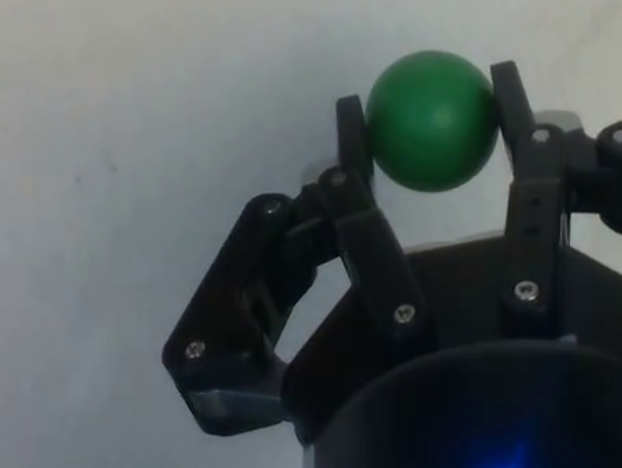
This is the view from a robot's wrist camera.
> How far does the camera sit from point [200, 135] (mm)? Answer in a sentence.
Point [200, 135] sits about 377 millimetres away.
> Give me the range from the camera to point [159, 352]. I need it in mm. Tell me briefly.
Roughly 440 millimetres from the viewpoint.
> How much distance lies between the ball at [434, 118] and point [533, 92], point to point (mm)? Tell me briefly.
Roughly 184 millimetres.
